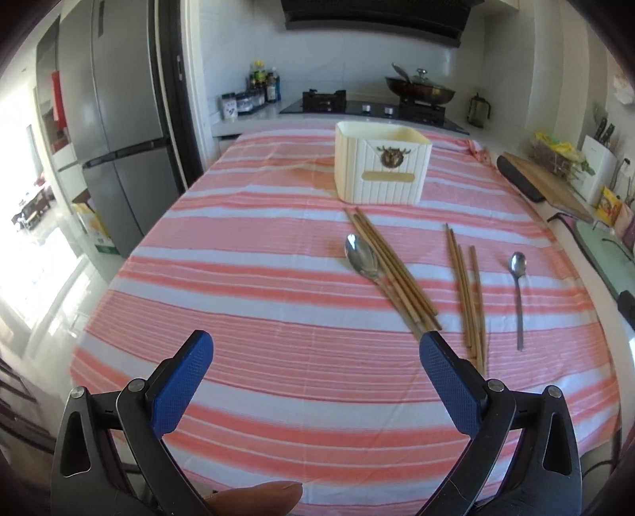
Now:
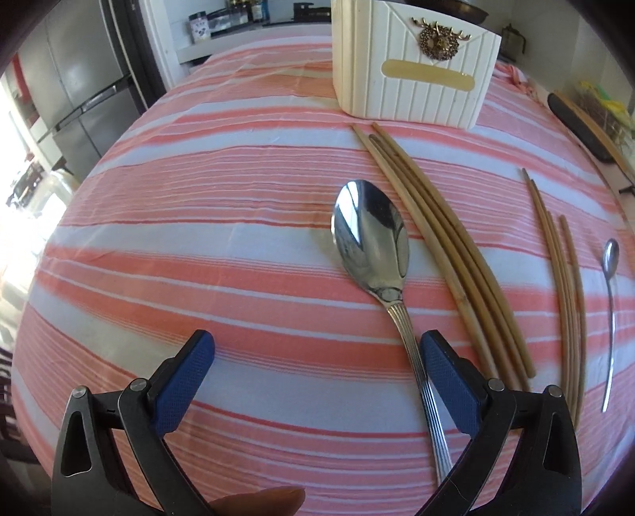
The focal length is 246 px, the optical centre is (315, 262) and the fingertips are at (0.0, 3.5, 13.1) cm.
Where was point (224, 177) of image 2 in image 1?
[282, 233]
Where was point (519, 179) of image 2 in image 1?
[441, 230]
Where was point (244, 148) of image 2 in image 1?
[289, 219]
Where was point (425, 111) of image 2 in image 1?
[386, 197]
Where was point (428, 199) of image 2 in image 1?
[381, 245]
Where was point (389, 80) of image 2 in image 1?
[365, 182]
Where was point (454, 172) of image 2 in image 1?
[398, 231]
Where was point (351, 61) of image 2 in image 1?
[345, 172]
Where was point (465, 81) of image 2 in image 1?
[409, 177]
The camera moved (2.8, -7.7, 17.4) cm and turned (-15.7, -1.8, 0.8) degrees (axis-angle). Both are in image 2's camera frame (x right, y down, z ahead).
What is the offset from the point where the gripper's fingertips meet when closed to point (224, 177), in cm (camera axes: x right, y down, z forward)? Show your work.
Same point in image 1: (282, 233)
Lens distortion: too large to triangulate
Depth by eye ≈ 16.9 cm
Right of the camera ≈ -6.9 cm
Down from the camera ≈ -6.4 cm
Offset = (right, down, depth) − fingertips = (-6.9, -6.4, 16.9) − (0.0, 3.5, 13.1) = (-6.9, -9.9, 3.8) cm
Between the fingers? no
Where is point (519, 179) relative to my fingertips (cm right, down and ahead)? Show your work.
Same point in image 1: (441, 230)
Lens distortion: too large to triangulate
Depth by eye ≈ 16.4 cm
Right of the camera ≈ 19.5 cm
Down from the camera ≈ -8.0 cm
Offset = (right, down, depth) − fingertips = (19.5, -8.0, 16.4) − (0.0, 3.5, 13.1) = (19.5, -11.5, 3.3) cm
Between the fingers? no
